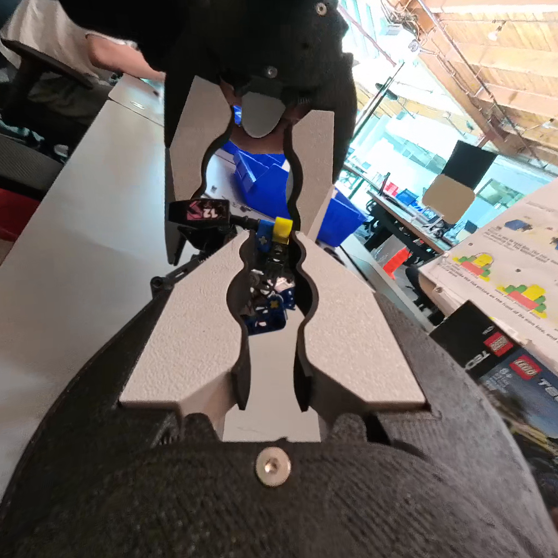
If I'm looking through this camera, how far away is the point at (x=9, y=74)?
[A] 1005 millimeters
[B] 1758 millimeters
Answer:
A
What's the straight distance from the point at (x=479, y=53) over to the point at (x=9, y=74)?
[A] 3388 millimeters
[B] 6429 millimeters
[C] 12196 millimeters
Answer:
B
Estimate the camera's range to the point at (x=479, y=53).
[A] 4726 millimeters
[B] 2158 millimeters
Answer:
A
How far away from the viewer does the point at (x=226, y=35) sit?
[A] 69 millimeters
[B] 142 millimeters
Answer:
B
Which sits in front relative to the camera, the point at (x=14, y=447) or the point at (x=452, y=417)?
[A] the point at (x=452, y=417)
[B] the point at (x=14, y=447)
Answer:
A
